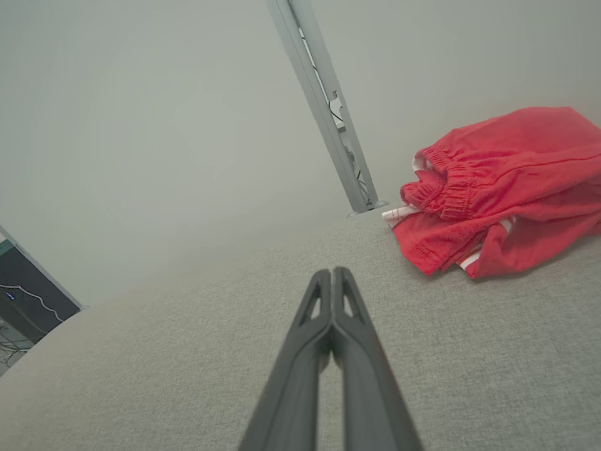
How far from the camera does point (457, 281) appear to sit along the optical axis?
23.3cm

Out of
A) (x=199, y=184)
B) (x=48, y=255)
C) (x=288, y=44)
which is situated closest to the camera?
(x=288, y=44)

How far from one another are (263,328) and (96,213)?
0.757 meters

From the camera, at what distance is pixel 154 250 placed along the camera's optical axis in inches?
34.74

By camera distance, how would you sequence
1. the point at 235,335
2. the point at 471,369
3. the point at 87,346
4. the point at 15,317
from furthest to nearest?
the point at 15,317, the point at 87,346, the point at 235,335, the point at 471,369

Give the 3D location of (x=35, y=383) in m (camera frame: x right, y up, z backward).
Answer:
(-0.364, -0.216, -0.439)

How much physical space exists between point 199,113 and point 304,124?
0.751 feet

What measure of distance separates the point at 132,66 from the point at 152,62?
0.045 metres

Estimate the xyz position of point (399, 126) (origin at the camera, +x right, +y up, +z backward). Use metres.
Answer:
(0.209, 0.209, -0.633)

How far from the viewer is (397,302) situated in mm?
244

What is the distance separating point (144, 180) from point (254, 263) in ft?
1.609

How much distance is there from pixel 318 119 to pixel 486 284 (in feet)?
1.707

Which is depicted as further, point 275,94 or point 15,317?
point 15,317

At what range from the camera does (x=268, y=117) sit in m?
0.665

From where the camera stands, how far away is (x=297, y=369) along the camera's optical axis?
66 mm

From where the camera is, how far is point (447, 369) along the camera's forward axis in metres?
0.180

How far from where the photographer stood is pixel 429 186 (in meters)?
0.256

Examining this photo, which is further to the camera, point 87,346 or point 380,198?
point 380,198

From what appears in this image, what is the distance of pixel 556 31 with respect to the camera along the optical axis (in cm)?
49.1

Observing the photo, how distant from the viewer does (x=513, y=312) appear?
190 millimetres

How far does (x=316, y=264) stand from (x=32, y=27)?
775mm

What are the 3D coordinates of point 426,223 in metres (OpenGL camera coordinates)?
(0.113, 0.001, -0.266)

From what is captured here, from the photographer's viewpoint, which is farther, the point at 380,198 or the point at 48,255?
the point at 48,255
